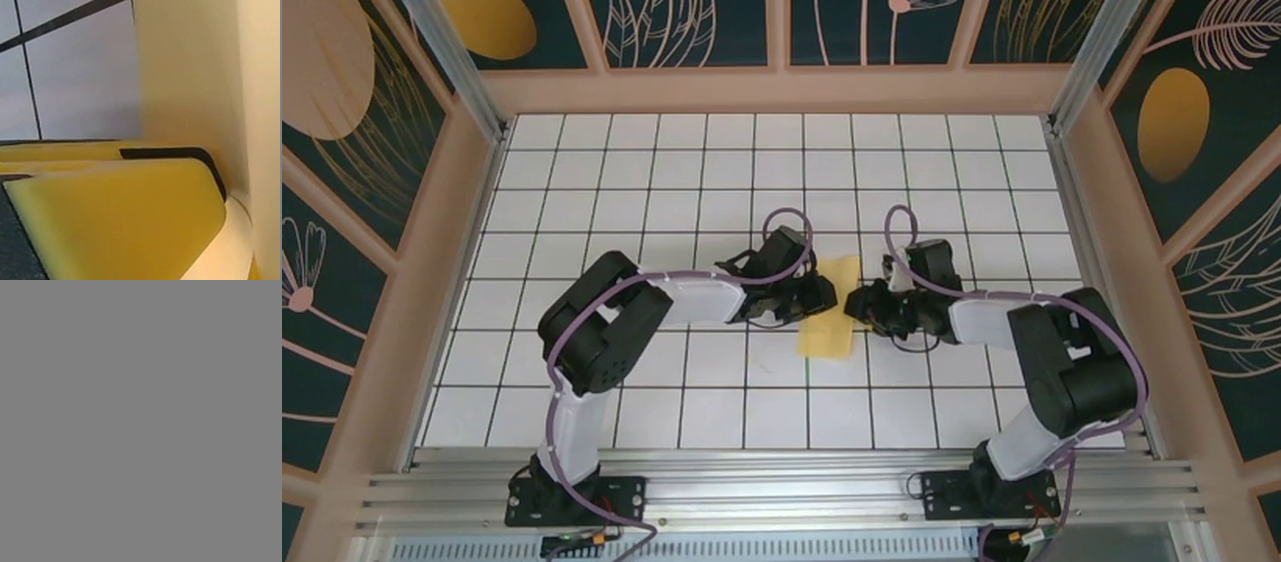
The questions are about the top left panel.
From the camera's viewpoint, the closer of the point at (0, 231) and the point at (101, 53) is the point at (0, 231).
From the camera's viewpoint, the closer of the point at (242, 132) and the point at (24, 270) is the point at (24, 270).
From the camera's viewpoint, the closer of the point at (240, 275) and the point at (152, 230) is the point at (152, 230).
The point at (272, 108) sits 9.5 centimetres from the camera.
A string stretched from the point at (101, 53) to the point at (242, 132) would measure 7.2 centimetres.
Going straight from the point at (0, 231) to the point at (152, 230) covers 2.6 centimetres.
